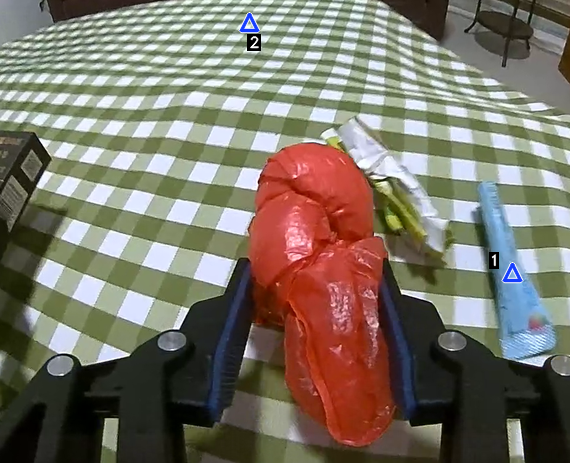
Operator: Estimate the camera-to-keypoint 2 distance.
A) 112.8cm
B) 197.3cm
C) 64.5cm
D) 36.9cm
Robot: D) 36.9cm
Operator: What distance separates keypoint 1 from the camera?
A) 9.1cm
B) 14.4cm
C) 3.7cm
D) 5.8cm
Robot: B) 14.4cm
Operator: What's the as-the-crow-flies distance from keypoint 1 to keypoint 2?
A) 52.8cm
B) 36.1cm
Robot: B) 36.1cm
